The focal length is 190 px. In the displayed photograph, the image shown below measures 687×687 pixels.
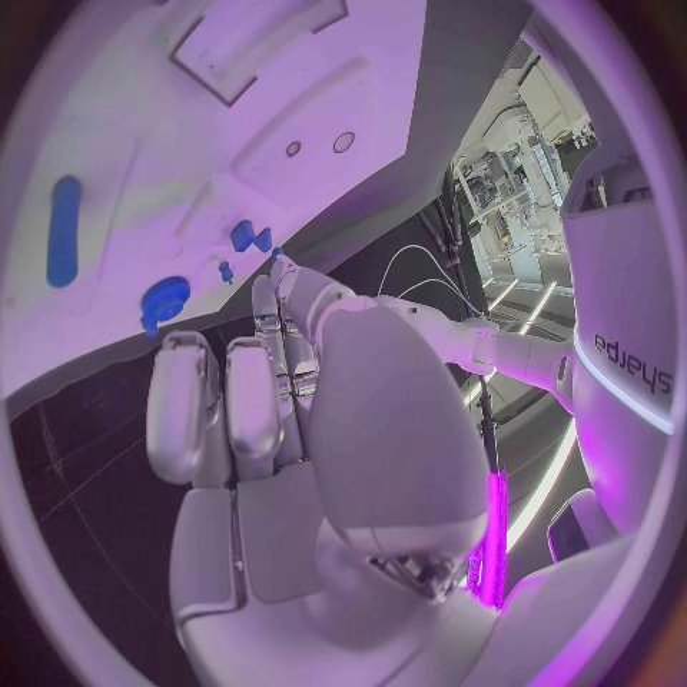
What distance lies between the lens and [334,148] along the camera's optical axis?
0.143 meters

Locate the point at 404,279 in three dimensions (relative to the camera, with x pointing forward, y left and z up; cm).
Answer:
(66.5, -24.5, 18.3)

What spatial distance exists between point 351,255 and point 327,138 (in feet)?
1.770

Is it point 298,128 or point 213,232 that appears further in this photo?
point 213,232

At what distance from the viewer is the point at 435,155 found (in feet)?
0.820

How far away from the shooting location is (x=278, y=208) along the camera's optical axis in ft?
0.608

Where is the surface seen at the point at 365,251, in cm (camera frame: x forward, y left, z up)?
(65.2, -10.2, 25.9)

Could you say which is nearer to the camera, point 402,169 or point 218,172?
point 218,172

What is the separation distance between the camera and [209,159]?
0.088 metres

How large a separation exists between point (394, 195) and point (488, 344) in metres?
0.353

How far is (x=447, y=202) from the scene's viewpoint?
55.2 centimetres

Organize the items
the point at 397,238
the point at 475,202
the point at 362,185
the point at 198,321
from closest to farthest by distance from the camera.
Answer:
the point at 362,185
the point at 198,321
the point at 397,238
the point at 475,202

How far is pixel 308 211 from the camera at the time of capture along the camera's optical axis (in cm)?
23.2

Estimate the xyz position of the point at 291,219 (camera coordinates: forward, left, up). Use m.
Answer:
(0.226, 0.059, 0.127)

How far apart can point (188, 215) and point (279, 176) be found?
0.082 metres

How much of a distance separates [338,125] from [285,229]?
0.465ft

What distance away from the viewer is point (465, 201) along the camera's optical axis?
8.155ft

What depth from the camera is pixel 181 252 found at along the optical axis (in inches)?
5.57

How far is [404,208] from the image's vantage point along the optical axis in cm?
46.1

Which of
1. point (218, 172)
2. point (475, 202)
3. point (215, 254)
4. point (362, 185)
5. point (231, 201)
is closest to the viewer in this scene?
point (218, 172)

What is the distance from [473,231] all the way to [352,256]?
3384mm

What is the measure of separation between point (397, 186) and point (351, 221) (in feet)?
0.352

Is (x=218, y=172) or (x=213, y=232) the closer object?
(x=218, y=172)
